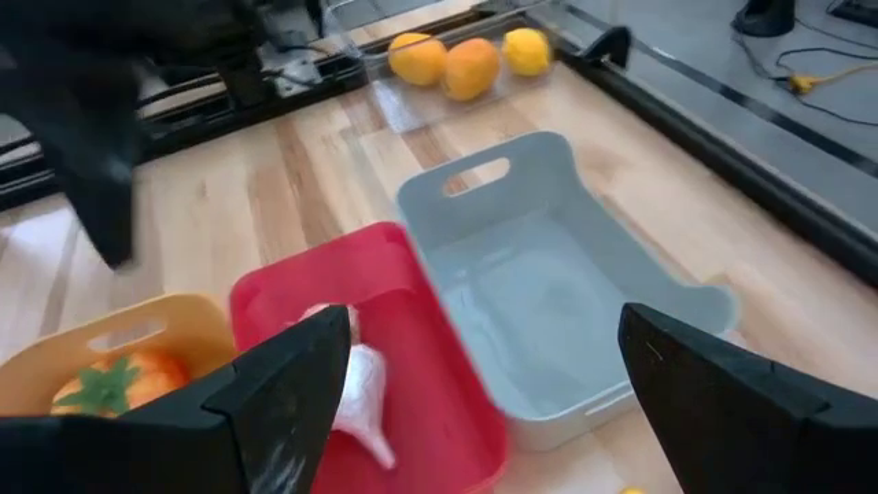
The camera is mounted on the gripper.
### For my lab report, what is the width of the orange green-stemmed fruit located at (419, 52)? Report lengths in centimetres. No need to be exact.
It measures about 7 cm.

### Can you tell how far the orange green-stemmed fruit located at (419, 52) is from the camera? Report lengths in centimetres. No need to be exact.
Depth: 50 cm.

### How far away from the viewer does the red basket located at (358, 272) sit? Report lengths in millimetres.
333 mm or so.

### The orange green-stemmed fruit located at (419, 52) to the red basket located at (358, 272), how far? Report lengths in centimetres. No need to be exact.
Best guess: 29 cm.

